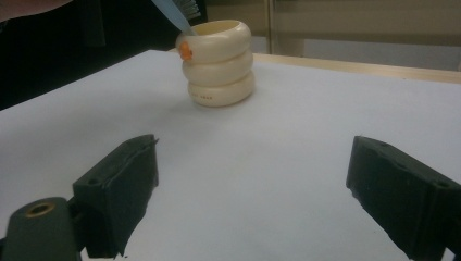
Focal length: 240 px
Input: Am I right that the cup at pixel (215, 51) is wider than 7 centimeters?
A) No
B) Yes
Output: B
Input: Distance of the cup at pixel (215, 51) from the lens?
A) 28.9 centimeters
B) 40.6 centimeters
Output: A
